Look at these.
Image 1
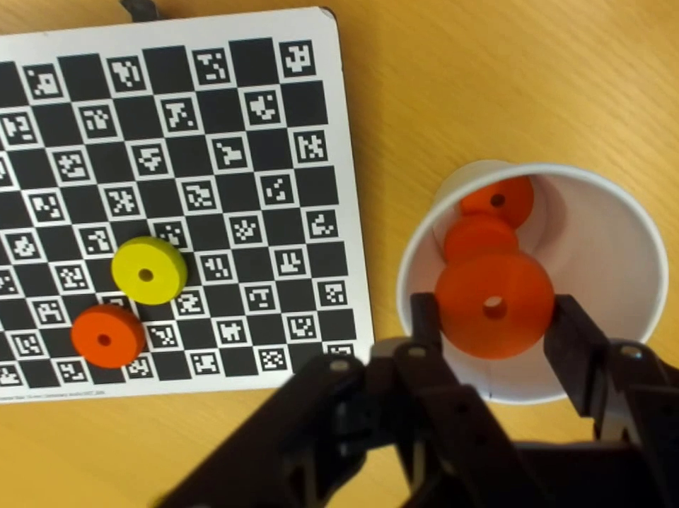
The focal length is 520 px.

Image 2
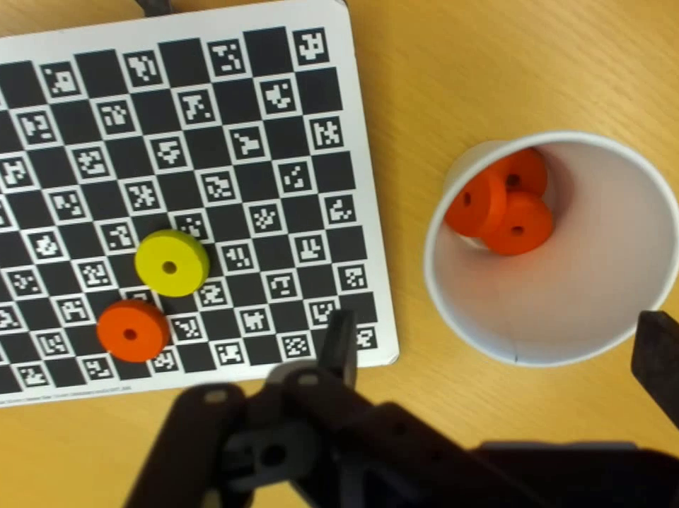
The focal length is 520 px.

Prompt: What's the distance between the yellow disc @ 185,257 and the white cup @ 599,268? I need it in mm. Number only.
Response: 203

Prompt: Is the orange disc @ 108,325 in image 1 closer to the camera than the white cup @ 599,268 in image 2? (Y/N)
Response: N

